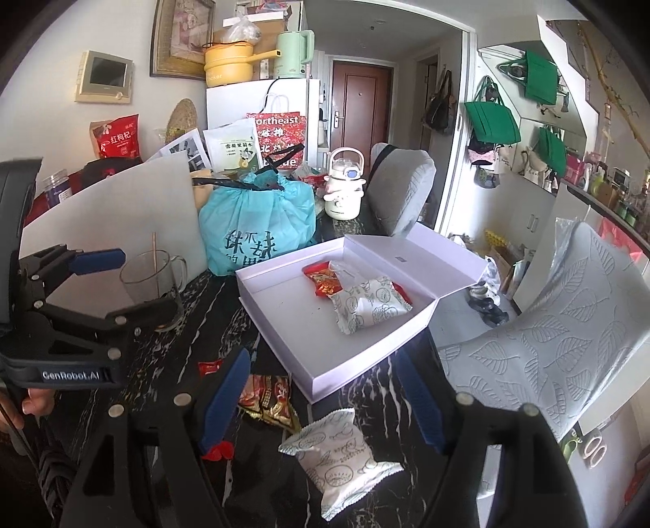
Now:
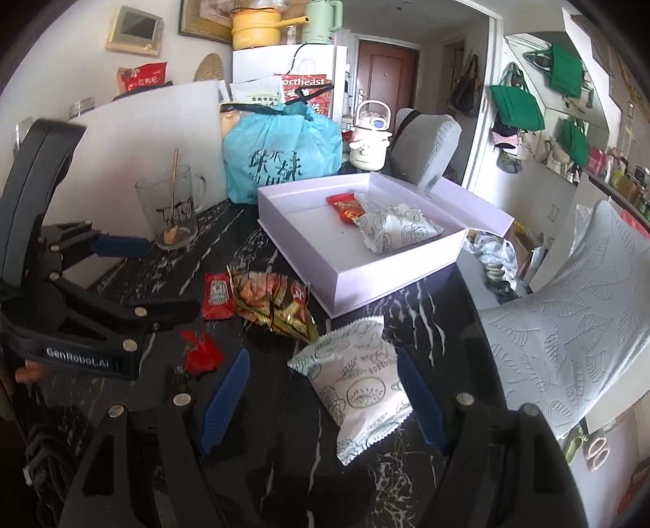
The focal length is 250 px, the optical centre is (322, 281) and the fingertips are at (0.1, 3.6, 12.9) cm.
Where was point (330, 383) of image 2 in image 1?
[312, 466]
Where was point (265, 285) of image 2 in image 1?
[253, 390]
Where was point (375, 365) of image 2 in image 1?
[345, 456]
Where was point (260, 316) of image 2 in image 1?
[251, 412]
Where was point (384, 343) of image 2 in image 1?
[355, 430]
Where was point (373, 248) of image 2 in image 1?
[347, 331]
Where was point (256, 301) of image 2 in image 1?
[246, 401]
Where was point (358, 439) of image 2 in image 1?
[336, 504]
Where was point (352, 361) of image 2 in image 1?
[327, 453]
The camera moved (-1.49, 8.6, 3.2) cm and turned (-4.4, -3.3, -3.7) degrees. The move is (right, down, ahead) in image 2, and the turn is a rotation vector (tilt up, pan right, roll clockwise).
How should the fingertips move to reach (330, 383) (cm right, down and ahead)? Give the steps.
Match in image 1: (312, 466)
Lens distortion: too large to triangulate
Estimated depth ≈ 17.3 cm
Right of the camera ≈ 0.6 cm
Down from the camera ≈ 7.5 cm
Offset = (right, down, depth) - fingertips = (0.6, 7.5, 17.3) - (0.1, 3.6, 12.9) = (0.5, 3.9, 4.4) cm
Between the fingers? no
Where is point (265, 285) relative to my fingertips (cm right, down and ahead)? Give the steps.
Match in image 1: (253, 390)
Lens distortion: too large to triangulate
Estimated depth ≈ 21.3 cm
Right of the camera = (x - centre x) * depth / focal length = (265 - 322) * 21.3 / 250 = -4.9 cm
Down from the camera = (y - centre y) * depth / focal length = (285 - 281) * 21.3 / 250 = 0.3 cm
Offset = (right, down, depth) - fingertips = (-4.9, 0.3, 21.3) - (0.1, 3.6, 12.9) = (-5.0, -3.3, 8.4) cm
Between the fingers? no
